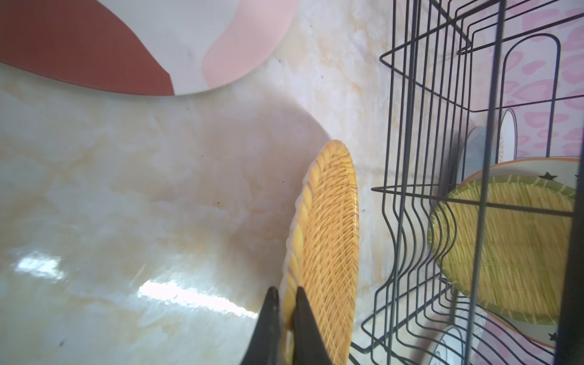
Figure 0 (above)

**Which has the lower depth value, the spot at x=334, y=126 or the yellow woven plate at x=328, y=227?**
The yellow woven plate at x=328, y=227, I think.

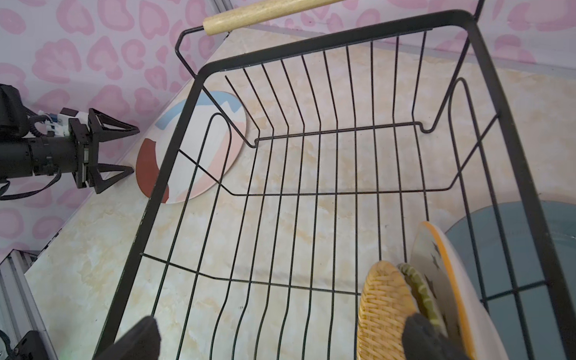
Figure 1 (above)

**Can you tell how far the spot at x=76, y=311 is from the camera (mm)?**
Looks like 416 millimetres.

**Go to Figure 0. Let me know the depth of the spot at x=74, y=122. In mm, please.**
Somewhere near 104 millimetres.

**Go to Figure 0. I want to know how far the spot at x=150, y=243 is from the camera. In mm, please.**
About 126 millimetres from the camera.

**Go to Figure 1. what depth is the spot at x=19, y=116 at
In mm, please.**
The depth is 375 millimetres.

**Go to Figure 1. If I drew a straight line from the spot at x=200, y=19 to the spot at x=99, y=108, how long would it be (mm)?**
roughly 329 millimetres

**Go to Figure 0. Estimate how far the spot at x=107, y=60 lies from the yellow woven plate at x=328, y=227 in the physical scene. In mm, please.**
~172 millimetres

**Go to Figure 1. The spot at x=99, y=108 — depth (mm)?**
Roughly 571 millimetres.

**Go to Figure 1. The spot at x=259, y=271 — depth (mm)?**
Roughly 352 millimetres.

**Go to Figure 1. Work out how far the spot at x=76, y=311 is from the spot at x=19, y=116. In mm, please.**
Somewhere around 303 millimetres.

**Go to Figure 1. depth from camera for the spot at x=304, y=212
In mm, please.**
Roughly 373 millimetres from the viewpoint.

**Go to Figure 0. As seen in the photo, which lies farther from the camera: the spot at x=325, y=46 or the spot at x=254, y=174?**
The spot at x=325, y=46 is further.

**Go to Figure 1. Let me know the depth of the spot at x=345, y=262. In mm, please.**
Roughly 326 millimetres.

